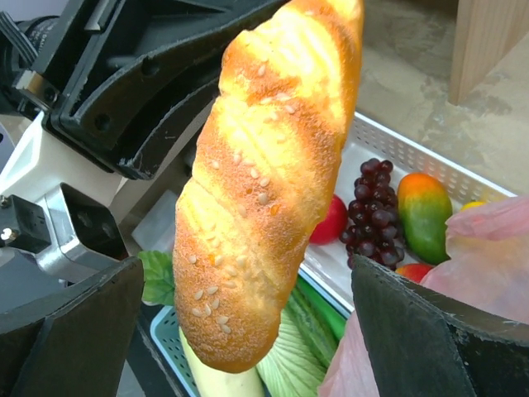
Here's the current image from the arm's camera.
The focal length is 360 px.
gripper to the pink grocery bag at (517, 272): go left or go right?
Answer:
Right
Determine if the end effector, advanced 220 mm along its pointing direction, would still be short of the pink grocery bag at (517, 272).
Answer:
No
